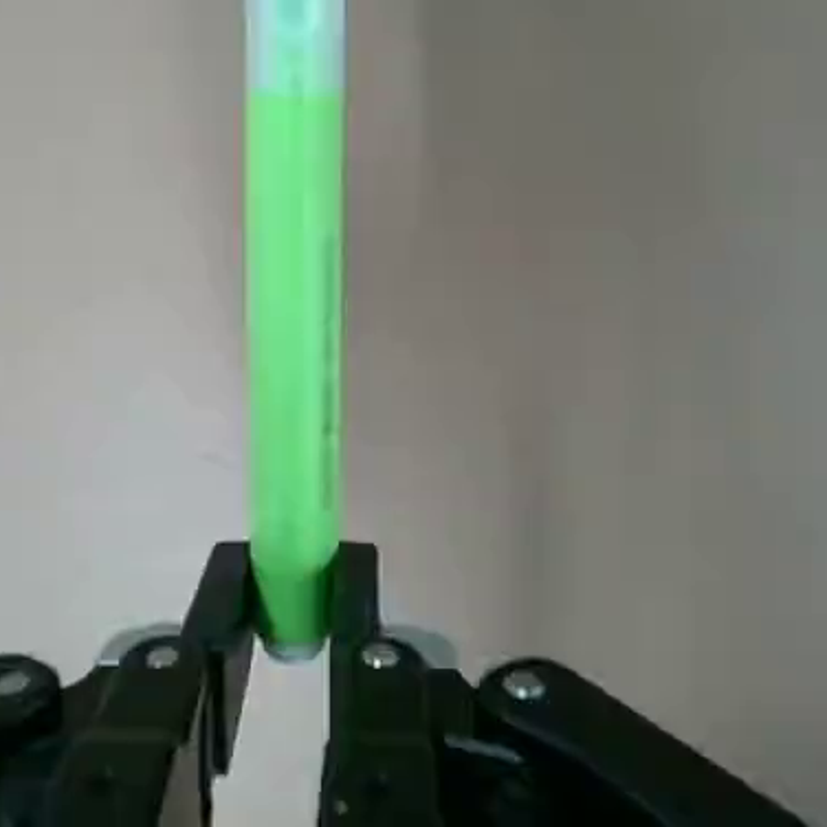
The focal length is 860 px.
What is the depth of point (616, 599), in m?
0.340
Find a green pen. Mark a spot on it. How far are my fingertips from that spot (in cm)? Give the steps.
Where the fingertips would meet: at (297, 588), depth ~ 15.6 cm
Green pen: at (293, 234), depth ~ 13.2 cm
Ahead = object depth - fingertip depth = 13.2 - 15.6 = -2.4 cm
Right of the fingertips ~ 0.1 cm
Down from the fingertips ~ -6.3 cm
Straight-line distance = sqrt(ahead**2 + right**2 + down**2) = sqrt((-2.4)**2 + 0.1**2 + (-6.3)**2) = 6.7 cm
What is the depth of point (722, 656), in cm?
34.1
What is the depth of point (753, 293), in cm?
32.6
